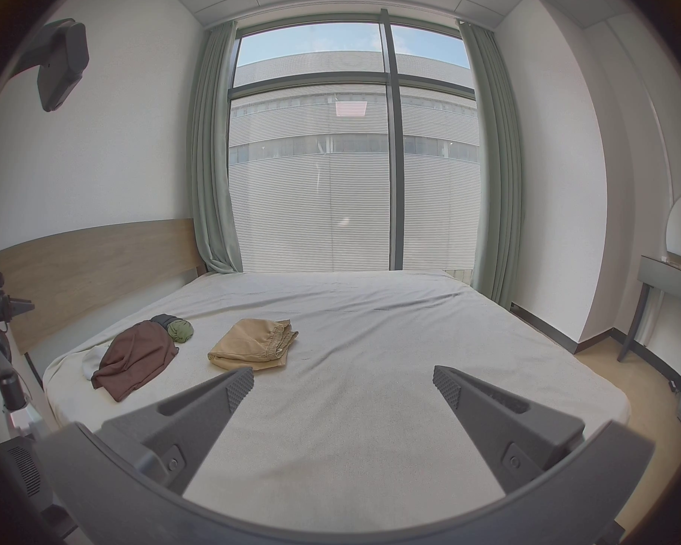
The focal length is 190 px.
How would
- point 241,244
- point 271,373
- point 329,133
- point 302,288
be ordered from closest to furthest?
point 271,373 < point 302,288 < point 329,133 < point 241,244

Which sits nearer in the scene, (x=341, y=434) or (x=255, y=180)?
(x=341, y=434)

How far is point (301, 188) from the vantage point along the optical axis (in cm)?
148.1

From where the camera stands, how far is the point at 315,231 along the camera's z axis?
61.53 inches

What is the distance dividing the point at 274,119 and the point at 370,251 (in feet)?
4.590

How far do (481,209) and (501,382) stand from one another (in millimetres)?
1405

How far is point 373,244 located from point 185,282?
157.3cm

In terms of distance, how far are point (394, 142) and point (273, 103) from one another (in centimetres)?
108.9

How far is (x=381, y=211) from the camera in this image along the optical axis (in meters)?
1.523

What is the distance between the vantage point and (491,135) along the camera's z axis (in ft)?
3.572

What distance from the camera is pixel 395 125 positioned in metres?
1.219

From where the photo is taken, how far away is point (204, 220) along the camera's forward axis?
1.297 m

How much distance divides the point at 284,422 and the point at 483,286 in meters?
1.691

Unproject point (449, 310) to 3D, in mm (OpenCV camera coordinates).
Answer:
(490, 173, 790)

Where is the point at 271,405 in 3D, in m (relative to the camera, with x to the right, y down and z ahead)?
(-0.160, 0.306, 0.380)

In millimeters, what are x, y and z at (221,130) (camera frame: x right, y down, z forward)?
(-949, -1124, 1170)

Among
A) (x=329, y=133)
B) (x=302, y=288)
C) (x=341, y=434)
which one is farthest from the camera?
(x=329, y=133)

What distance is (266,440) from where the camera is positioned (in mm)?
294

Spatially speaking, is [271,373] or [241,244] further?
[241,244]

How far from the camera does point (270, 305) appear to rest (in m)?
0.905

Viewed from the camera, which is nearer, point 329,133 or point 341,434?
point 341,434

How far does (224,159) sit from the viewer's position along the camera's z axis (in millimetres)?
1266

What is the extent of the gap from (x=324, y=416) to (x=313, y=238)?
1364 mm
